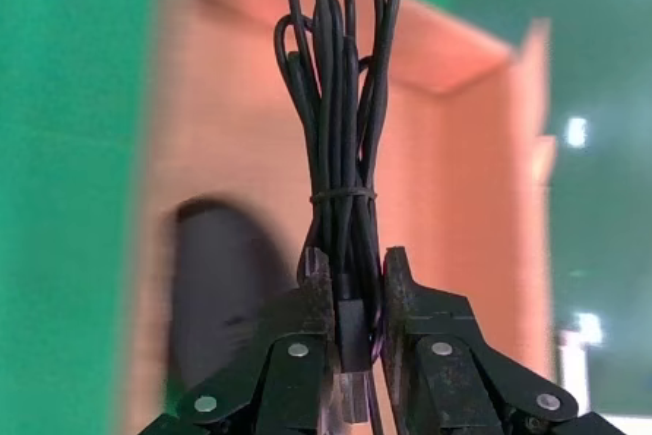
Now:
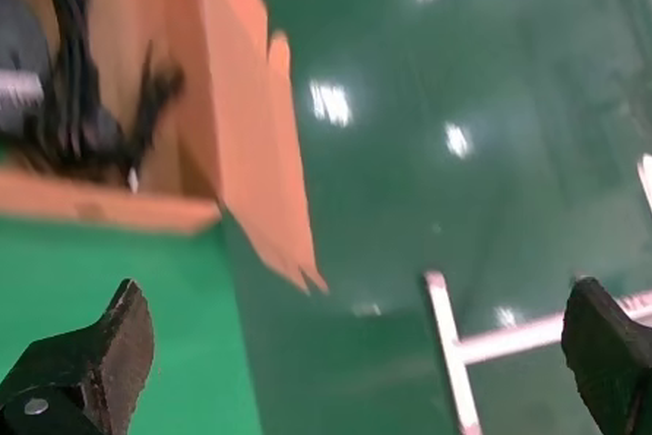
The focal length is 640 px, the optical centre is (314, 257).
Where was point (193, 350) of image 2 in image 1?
out of view
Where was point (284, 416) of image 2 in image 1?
out of view
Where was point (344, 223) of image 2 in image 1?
out of view
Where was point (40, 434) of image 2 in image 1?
on the gripper
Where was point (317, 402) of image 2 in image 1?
out of view
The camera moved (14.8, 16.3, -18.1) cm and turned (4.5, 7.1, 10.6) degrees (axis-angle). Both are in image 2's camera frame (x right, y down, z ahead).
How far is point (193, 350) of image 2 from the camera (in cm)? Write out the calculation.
In image 1: out of view, so can't triangulate
Depth by eye ≈ 47.7 cm
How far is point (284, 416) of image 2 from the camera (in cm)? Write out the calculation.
In image 1: out of view, so can't triangulate
Depth by eye ≈ 51.3 cm
